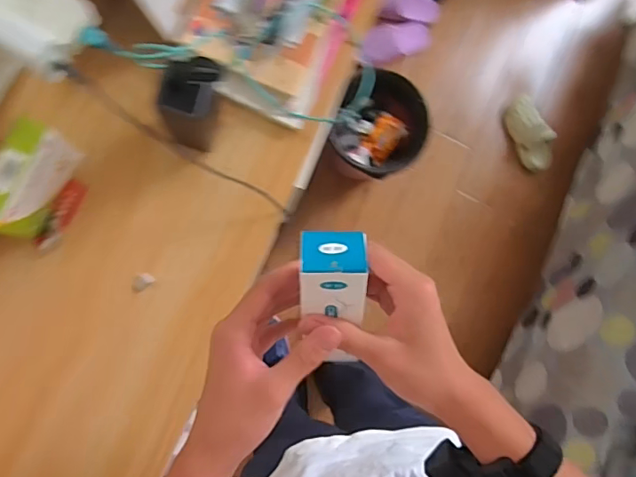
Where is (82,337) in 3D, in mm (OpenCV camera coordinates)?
(-275, 116, 585)

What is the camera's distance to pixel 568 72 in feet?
5.99

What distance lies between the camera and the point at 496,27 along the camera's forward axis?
1.59 meters

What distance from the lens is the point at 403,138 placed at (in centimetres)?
137.5

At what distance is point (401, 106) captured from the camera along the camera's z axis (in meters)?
1.37

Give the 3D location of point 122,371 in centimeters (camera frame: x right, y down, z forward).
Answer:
(-22.8, 15.5, 58.3)

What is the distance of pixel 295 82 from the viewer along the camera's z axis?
60.6cm

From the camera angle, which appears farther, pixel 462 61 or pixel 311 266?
pixel 462 61

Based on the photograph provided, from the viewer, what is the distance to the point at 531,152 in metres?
1.58

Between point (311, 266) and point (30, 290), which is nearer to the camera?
point (311, 266)

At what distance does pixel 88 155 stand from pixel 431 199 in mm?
1177

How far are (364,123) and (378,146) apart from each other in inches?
2.84

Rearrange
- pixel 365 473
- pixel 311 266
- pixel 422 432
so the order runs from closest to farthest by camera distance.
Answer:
pixel 311 266 → pixel 365 473 → pixel 422 432

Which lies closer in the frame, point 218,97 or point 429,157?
point 218,97

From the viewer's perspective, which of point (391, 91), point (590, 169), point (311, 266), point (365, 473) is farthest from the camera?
point (590, 169)

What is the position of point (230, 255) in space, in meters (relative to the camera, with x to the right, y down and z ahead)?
(-0.106, 0.021, 0.610)

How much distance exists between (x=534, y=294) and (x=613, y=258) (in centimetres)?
31.5

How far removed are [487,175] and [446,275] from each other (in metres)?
0.38

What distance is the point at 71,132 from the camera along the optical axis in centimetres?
56.5

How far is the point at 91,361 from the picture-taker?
1.907ft

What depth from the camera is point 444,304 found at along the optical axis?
156.8 cm

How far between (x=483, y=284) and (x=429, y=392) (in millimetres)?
1284

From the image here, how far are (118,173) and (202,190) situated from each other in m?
0.10
